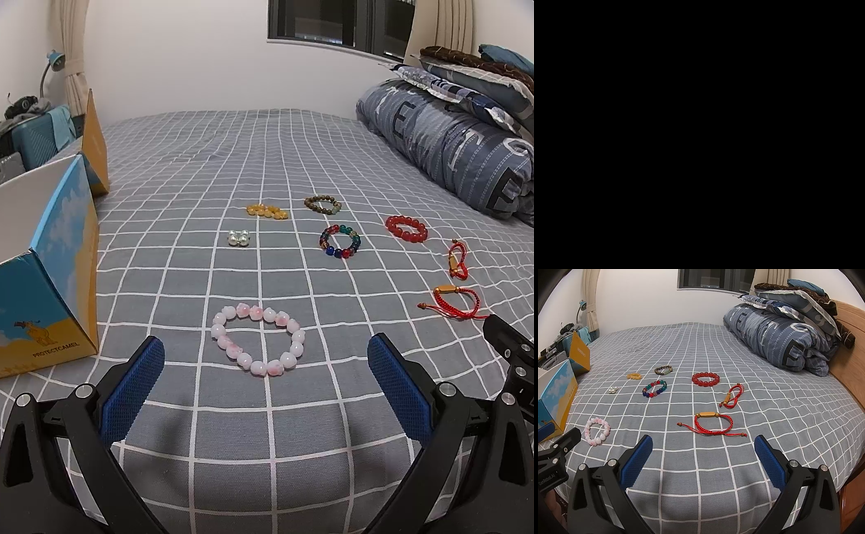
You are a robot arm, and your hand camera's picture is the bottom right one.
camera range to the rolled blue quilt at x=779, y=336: 39.9cm
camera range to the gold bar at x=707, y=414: 23.8cm
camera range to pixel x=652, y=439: 19.1cm
